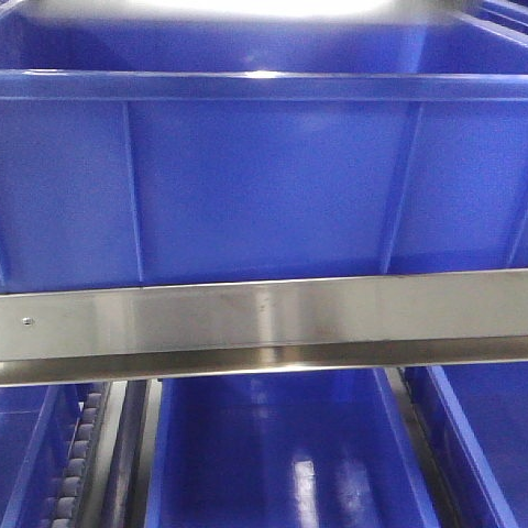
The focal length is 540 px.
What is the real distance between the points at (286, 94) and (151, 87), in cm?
8.3
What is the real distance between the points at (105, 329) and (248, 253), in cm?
13.3
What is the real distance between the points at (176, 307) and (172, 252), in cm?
4.8
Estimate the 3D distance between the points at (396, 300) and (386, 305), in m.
0.009
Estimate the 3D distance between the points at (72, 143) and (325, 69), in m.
0.41
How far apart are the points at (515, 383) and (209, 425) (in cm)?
57.4
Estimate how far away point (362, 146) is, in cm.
37.7
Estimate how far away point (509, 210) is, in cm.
41.9
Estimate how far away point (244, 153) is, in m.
0.37
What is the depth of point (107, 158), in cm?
36.7
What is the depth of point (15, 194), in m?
0.38
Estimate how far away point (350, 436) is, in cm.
96.2
